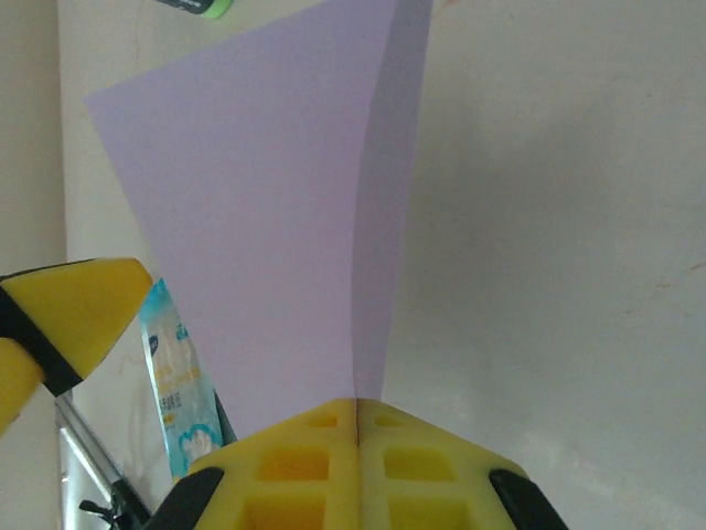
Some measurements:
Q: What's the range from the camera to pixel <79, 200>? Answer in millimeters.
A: Estimated at 443 millimeters.
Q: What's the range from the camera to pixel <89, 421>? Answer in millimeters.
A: Estimated at 508 millimeters.
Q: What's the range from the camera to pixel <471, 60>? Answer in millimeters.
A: Estimated at 155 millimeters.
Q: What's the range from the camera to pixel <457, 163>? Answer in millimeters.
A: Estimated at 163 millimeters.
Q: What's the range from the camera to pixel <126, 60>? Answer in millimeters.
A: Estimated at 337 millimeters.
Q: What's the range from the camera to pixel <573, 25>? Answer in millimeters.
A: Estimated at 133 millimeters.
